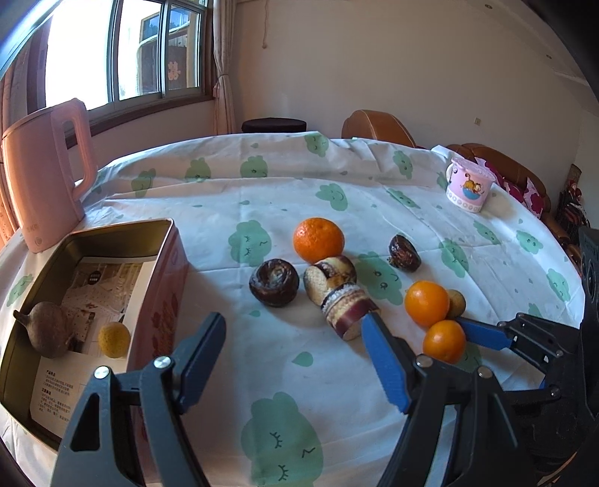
If paper is unrolled rightward across the image from beyond both, which of the pink cup or the tangerine at (x=319, y=239) vanishes under it second? Answer in JSON. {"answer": "the pink cup"}
Which half of the photo, right or left, would you crop off to keep the small yellow fruit at (x=113, y=337)? Answer in JSON. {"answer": "right"}
Using column numbers that increase to the right, is the column of the pink cup the smaller number compared with the tangerine at (x=319, y=239)? Answer in JSON. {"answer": "no"}
